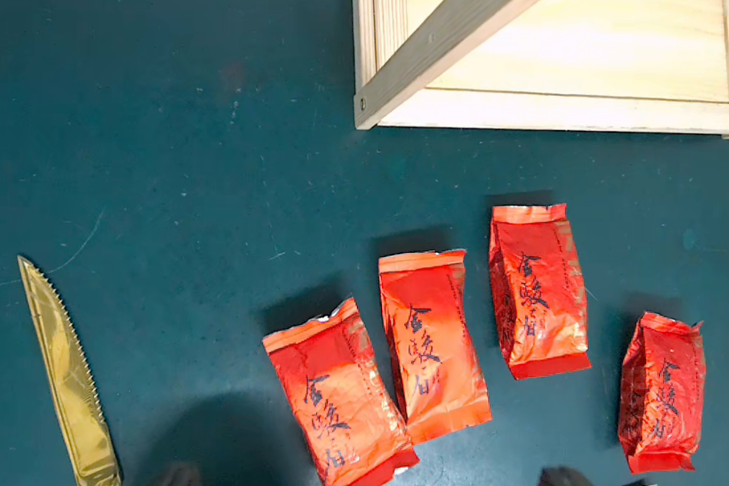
If I nudge the packet at pixel x=533, y=261 away from the gold serrated knife at pixel x=67, y=366, which way does it travel in the photo, left or right?
Right
If this picture were projected onto a translucent screen, which side would the gold serrated knife at pixel x=67, y=366 be on for someone watching from behind it: left or right?
Right
If the photo were flipped upside down, which of the gold serrated knife at pixel x=67, y=366 or the packet at pixel x=533, y=261 would end up nearer the top edge?
The gold serrated knife
If pixels are streamed from the bottom row upward, does the packet at pixel x=533, y=261 arrive after the gold serrated knife at pixel x=67, y=366?
Yes
